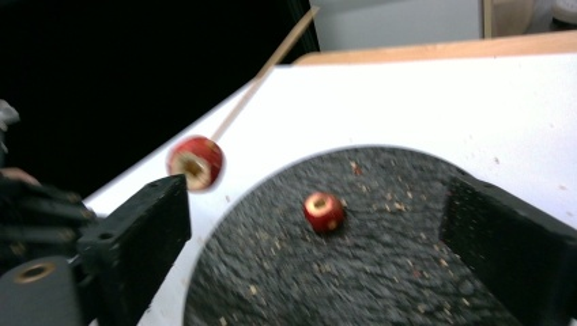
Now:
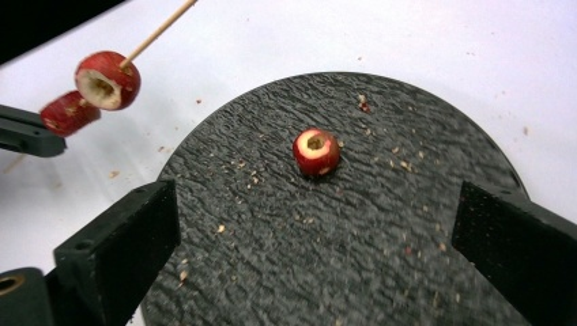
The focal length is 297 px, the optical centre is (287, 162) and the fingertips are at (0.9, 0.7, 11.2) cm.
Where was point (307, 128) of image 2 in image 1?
[312, 193]
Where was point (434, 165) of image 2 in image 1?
[422, 200]
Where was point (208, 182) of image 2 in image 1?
[239, 254]
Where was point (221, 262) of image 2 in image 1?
[256, 320]
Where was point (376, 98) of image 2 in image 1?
[365, 162]
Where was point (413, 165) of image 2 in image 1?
[405, 204]
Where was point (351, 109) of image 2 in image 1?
[347, 175]
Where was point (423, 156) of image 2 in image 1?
[412, 196]
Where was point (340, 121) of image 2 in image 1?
[340, 186]
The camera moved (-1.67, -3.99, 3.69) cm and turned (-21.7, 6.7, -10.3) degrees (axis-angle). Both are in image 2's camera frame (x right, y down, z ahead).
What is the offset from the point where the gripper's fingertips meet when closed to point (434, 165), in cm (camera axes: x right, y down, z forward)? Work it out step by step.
Match in image 1: (422, 200)
Lens distortion: small
Without the rotation = (422, 200) rotated by (21.7, -6.7, 10.3) degrees = (384, 107)
Disparity in y = 107 - 165 = -58 px
Pixels from centre = 107 - 162 = -55 px
Depth = (focal length * move down - pixels from centre * move ahead) / disparity = (297 * (-3.99) - (-55) * 3.69) / (-58) = (-1185.03 - (-202.95)) / (-58) = -982.08 / (-58) = 16.9 cm
Right of the camera = (x - centre x) * depth / focal length = (434 - 287) * 16.9 / 297 = 8.4 cm
Down from the camera = (y - centre y) * depth / focal length = (165 - 162) * 16.9 / 297 = 0.2 cm
From the fingertips = (right, down, depth) - fingertips = (8.4, 0.2, 16.9) - (0.9, 0.7, 11.2) = (7.5, -0.5, 5.7) cm
Is that point where the fingertips would close? no
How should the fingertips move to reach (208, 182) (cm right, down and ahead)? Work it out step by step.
Match in image 1: (239, 254)
Lens distortion: small
Without the rotation = (239, 254) rotated by (21.7, -6.7, 10.3) degrees = (199, 127)
Disparity in y = 127 - 182 = -55 px
Pixels from centre = 127 - 162 = -35 px
Depth = (focal length * move down - pixels from centre * move ahead) / disparity = (297 * (-3.99) - (-35) * 3.69) / (-55) = (-1185.03 - (-129.15)) / (-55) = -1055.88 / (-55) = 19.2 cm
Right of the camera = (x - centre x) * depth / focal length = (208 - 287) * 19.2 / 297 = -5.1 cm
Down from the camera = (y - centre y) * depth / focal length = (182 - 162) * 19.2 / 297 = 1.3 cm
From the fingertips = (right, down, depth) - fingertips = (-5.1, 1.3, 19.2) - (0.9, 0.7, 11.2) = (-6.0, 0.6, 8.0) cm
Is that point where the fingertips would close? no
